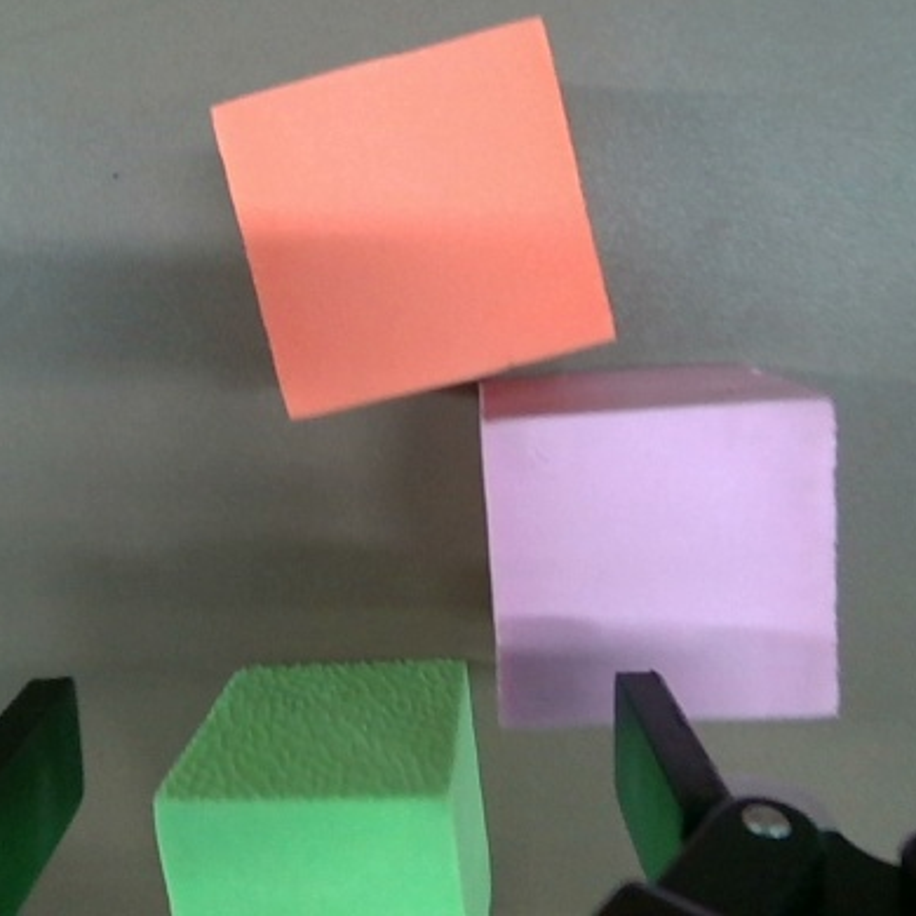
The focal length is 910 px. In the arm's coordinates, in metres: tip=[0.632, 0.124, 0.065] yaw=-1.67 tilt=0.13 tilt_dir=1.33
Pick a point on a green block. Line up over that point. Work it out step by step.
Green block: at (322, 797)
Where the gripper would land: (399, 565)
Error right in the image ≈ -0.008 m
Error up in the image ≈ -0.027 m
Image right, in the arm's axes = (cos(yaw), sin(yaw)) = (cos(-1.67), sin(-1.67)) = (-0.099, -0.995)
Image up, in the arm's axes = (-sin(yaw), cos(yaw)) = (0.995, -0.099)
Move = error right · image right + error up · image up = -0.008 · (-0.099, -0.995) + (-0.027) · (0.995, -0.099) = (-0.026, 0.011) m
Target = tip + move = (0.632, 0.124) + (-0.026, 0.011) = (0.606, 0.135) m
Distance to move = √((-0.026)² + 0.011²) = 0.028 m
Lined up before moving (within 0.02 m)? 0.028 ≥ 0.02, so no
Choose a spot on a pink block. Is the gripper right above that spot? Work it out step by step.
Pink block: at (663, 499)
Where the gripper would land: (399, 565)
Error right in the image ≈ 0.056 m
Error up in the image ≈ 0.034 m
Image right, in the arm's axes = (cos(yaw), sin(yaw)) = (cos(-1.67), sin(-1.67)) = (-0.099, -0.995)
Image up, in the arm's axes = (-sin(yaw), cos(yaw)) = (0.995, -0.099)
Move = error right · image right + error up · image up = 0.056 · (-0.099, -0.995) + 0.034 · (0.995, -0.099) = (0.028, -0.059) m
Target = tip + move = (0.632, 0.124) + (0.028, -0.059) = (0.660, 0.065) m
Distance to move = √(0.028² + (-0.059)²) = 0.065 m
Lined up (within 0.02 m)? 0.065 ≥ 0.02, so no
